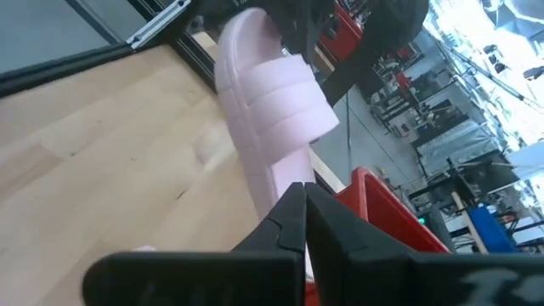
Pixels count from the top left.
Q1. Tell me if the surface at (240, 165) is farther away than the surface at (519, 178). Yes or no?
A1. No

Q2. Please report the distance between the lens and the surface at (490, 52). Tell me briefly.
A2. 4.22 metres from the camera.

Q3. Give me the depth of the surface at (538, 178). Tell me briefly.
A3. Looks like 3.28 metres.

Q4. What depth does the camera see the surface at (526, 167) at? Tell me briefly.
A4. Close to 3.45 metres.

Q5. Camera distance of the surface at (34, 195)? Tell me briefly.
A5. About 0.29 metres.

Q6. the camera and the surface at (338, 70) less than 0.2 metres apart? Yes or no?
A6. No

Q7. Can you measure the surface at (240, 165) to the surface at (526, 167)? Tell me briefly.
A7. That's roughly 4.38 metres.

